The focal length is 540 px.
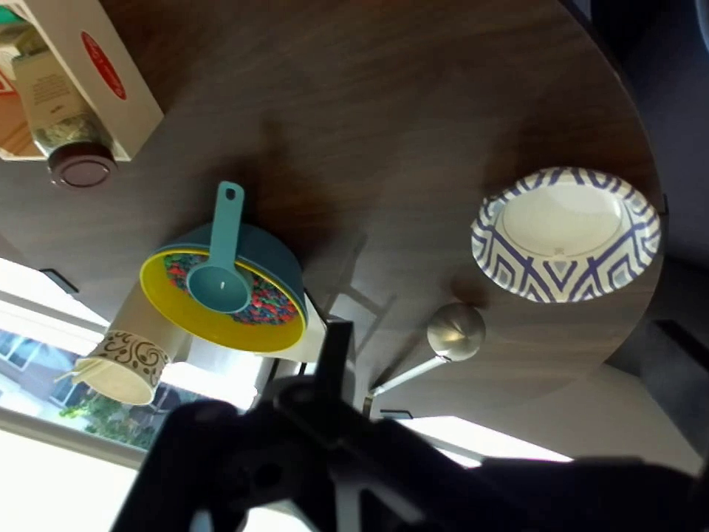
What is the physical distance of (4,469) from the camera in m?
0.992

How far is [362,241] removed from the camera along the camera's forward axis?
556 mm

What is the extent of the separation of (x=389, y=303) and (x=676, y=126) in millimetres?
782

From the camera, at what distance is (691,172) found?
1.089m

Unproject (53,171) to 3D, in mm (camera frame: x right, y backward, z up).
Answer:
(-218, -415, 69)

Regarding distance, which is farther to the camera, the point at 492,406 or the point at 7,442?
the point at 7,442

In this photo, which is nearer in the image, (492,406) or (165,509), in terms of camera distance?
(165,509)

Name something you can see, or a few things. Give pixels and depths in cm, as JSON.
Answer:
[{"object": "handle", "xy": [457, 331], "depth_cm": 57.6}, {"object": "teal scoop", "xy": [226, 222], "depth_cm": 48.4}, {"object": "patterned white dish", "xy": [566, 236], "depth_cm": 47.0}]

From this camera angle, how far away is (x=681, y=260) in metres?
1.284

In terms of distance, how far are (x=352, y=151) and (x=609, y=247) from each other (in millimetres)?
239

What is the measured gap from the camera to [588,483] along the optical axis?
0.087m

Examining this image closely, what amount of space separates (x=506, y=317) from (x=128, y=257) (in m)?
0.460

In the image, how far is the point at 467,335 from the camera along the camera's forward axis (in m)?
0.575

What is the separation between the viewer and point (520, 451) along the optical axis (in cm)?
125.3

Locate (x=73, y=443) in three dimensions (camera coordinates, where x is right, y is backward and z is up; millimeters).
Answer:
(-504, -1024, -321)

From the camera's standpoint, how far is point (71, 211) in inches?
25.45

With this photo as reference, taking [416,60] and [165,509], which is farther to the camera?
[416,60]

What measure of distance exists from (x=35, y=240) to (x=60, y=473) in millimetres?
509
